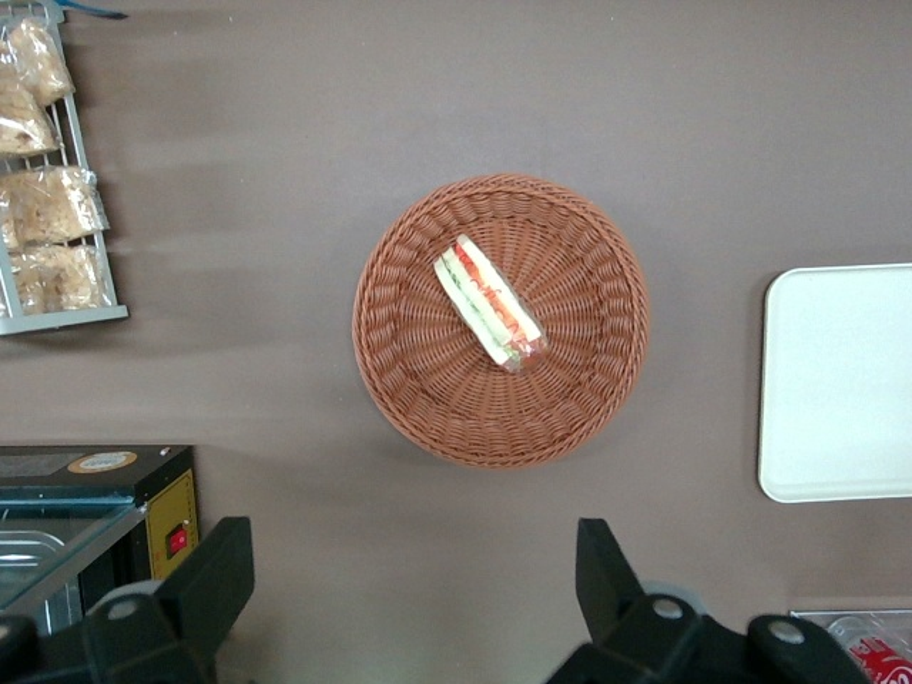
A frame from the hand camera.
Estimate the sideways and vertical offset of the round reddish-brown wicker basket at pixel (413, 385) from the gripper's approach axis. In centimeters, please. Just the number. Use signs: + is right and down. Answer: -3.5, +5.8
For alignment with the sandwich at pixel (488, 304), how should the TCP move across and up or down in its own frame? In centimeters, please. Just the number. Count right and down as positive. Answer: +4.0, -3.6
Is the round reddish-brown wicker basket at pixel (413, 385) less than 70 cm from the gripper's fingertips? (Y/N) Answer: Y.
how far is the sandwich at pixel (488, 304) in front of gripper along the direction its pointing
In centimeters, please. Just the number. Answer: 34.8
